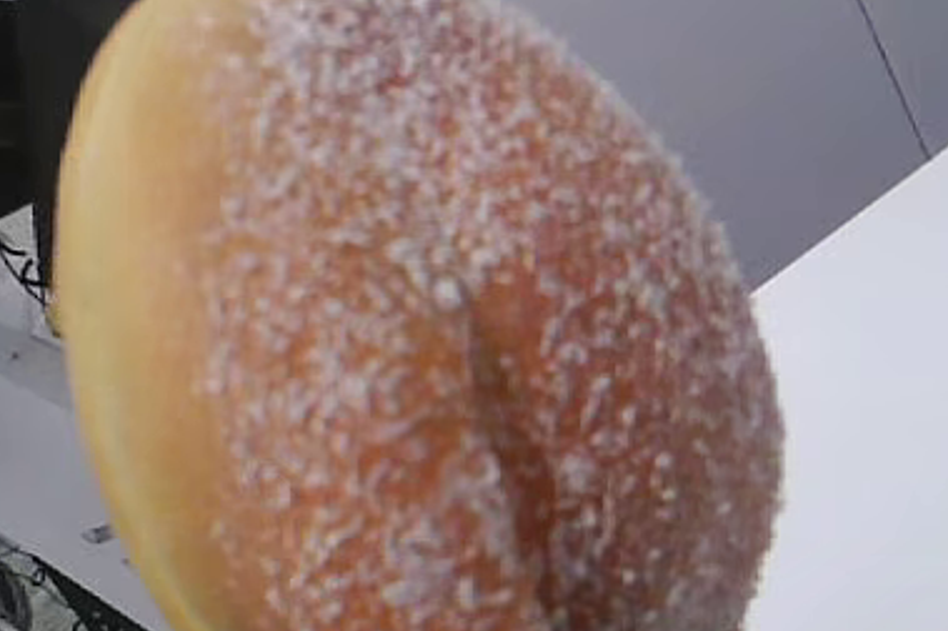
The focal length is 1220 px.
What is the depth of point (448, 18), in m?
0.110
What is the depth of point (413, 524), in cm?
9.4
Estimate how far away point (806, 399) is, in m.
0.735
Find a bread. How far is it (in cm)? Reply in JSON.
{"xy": [423, 379], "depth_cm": 9.5}
